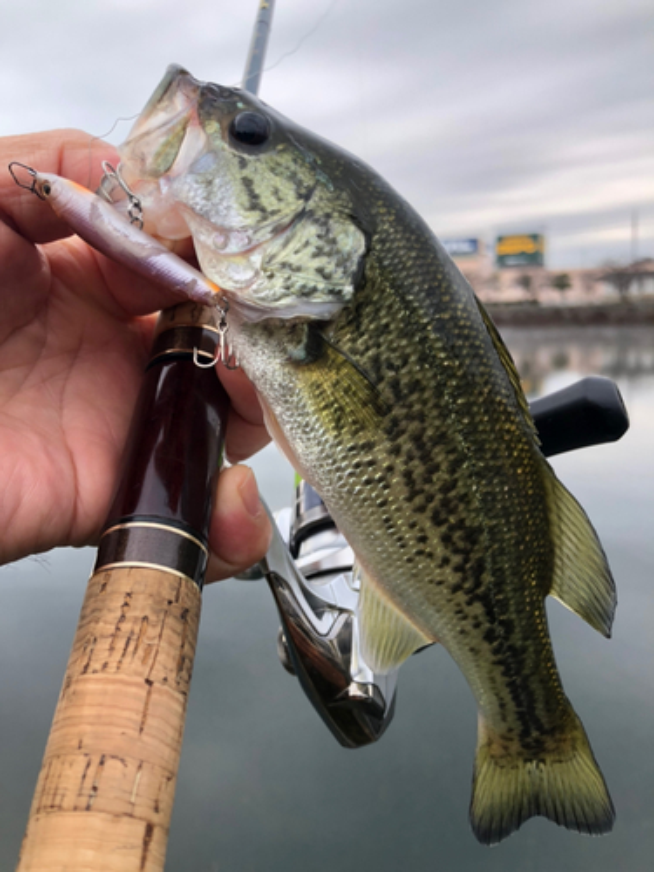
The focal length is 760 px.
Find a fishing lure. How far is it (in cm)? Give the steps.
Location: (126, 241)
Edges: (14, 161), (236, 361)
Size in the image = sqrt((236 - 14)^2 + (361 - 161)^2) = 299 px
True size: about 7.5 cm
Distance = focal length * true size / size in the image = 760 * 7.5 / 299 = 19.1 cm
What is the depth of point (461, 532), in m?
0.215
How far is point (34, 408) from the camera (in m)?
0.240
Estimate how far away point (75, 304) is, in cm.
26.2
